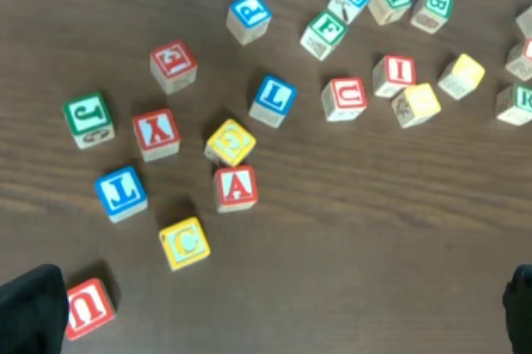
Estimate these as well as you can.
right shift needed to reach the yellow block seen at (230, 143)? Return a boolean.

false

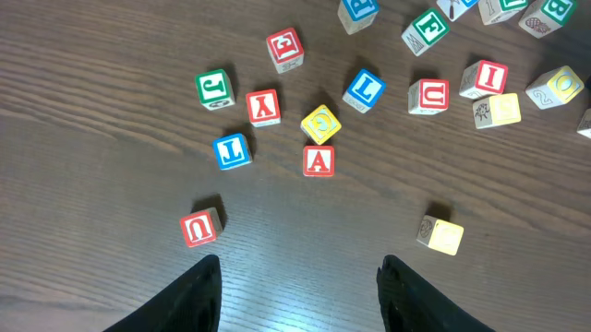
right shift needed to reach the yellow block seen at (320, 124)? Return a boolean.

true

